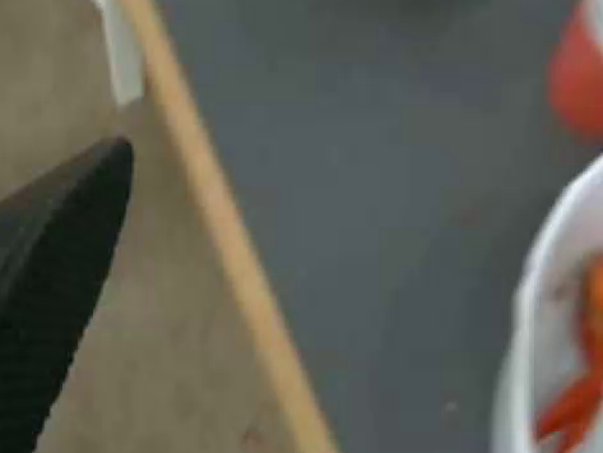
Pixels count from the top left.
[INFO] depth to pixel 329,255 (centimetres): 37.0
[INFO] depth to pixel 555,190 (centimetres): 39.6
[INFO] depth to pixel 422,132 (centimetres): 40.2
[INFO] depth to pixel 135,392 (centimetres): 115.0
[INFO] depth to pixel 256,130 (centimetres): 39.2
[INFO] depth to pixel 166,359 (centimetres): 117.1
